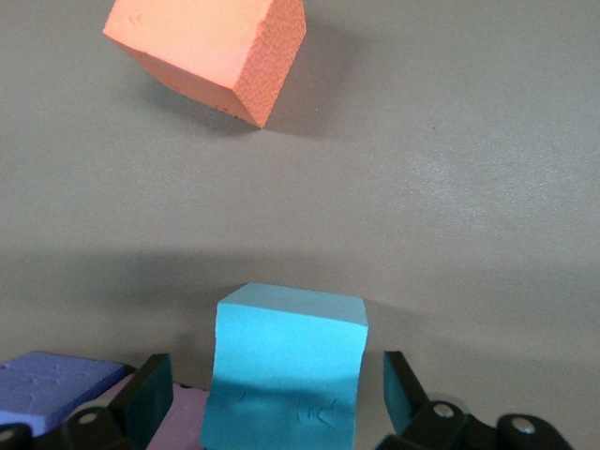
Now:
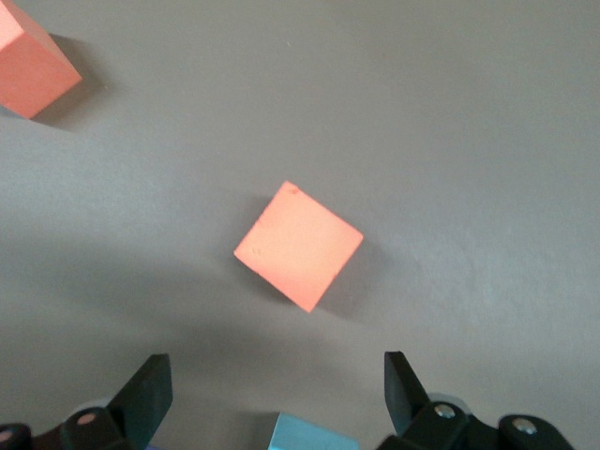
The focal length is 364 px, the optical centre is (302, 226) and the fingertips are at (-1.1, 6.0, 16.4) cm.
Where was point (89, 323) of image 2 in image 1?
out of view
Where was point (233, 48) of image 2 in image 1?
out of view
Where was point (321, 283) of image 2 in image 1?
[243, 42]
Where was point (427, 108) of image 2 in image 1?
out of view
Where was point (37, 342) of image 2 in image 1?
out of view
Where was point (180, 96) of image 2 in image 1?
out of view
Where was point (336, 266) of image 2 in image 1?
[259, 11]
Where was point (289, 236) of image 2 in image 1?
out of view
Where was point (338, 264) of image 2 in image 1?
[264, 10]
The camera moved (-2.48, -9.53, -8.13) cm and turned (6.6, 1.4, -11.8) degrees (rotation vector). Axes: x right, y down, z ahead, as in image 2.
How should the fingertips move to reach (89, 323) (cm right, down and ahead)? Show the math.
Match in image 1: out of view, so can't triangulate
Depth by eye: about 29.2 cm
Right of the camera: about -17.3 cm
Down from the camera: about 7.9 cm
Offset = (right, down, depth) - fingertips = (-17.3, 7.9, 29.2) - (-1.1, 6.0, 16.4) = (-16.2, 1.9, 12.8) cm
If I closed now, would that point be between the fingertips? no
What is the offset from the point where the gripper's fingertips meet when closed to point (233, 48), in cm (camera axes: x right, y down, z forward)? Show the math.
Match in image 1: out of view, so can't triangulate
Depth by eye: about 31.6 cm
Right of the camera = (x - centre x) * depth / focal length = (233 - 302) * 31.6 / 364 = -6.0 cm
Down from the camera = (y - centre y) * depth / focal length = (48 - 226) * 31.6 / 364 = -15.5 cm
Offset = (right, down, depth) - fingertips = (-6.0, -15.5, 31.6) - (-1.1, 6.0, 16.4) = (-4.9, -21.5, 15.2) cm
If I closed now, would that point be between the fingertips? no
